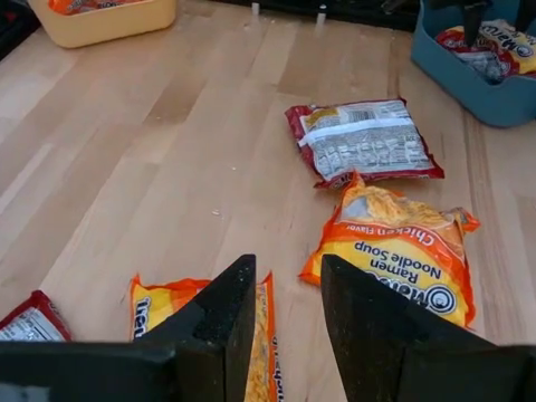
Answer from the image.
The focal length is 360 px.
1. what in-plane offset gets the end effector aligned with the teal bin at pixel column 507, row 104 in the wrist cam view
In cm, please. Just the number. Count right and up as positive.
(27.9, 2.4)
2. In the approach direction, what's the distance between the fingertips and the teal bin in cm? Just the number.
32.9
